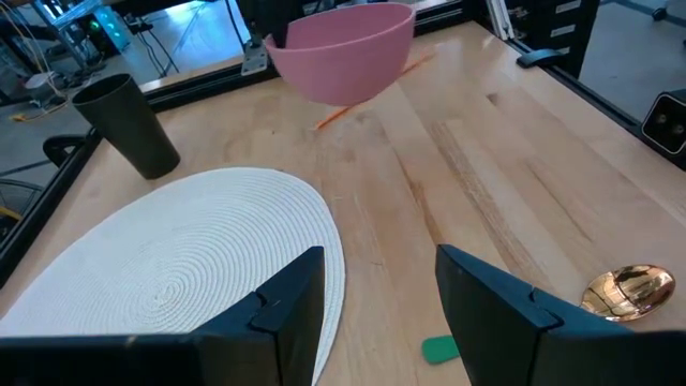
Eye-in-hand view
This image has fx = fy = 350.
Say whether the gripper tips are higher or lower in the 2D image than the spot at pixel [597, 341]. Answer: The gripper tips are higher in the 2D image.
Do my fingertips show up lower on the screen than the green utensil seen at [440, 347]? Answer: No.
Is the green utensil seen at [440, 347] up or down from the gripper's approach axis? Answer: Go down.
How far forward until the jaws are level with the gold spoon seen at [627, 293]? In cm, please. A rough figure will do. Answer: About 11 cm, forward only.
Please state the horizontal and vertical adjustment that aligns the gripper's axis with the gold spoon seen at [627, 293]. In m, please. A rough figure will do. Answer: It's 0.19 m right and 0.09 m down in the gripper's frame.
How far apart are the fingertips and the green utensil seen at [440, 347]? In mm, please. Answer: Something like 188 mm.
